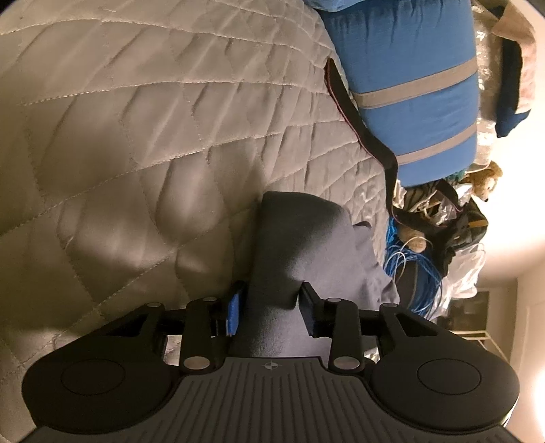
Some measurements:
**Question:** How far does the camera sit from the stuffed toy at (484,181) (centimetres)?
**Answer:** 82.9cm.

**Question:** Find the depth of the dark strap at (355,114). In centimetres, please.
**Answer:** 41.8cm.

**Question:** Tell me the distance from the camera to the quilted bedspread at (136,136). In centimetres, please.
**Answer:** 10.1cm.

**Question:** Please report how much more distance separates the camera from the spot at (274,12) than from the grey garment at (293,239). In centimetres, please.
**Answer:** 4.8cm.

**Question:** Depth-wise, the spot at (212,128) or the spot at (148,161): which comes first?
**Answer:** The spot at (148,161).

**Question:** what is distance of the spot at (292,269) to the camera
In centimetres, please.
**Answer:** 14.1cm.

**Question:** Estimate depth: the spot at (372,93). In centimetres, please.
**Answer:** 42.0cm.

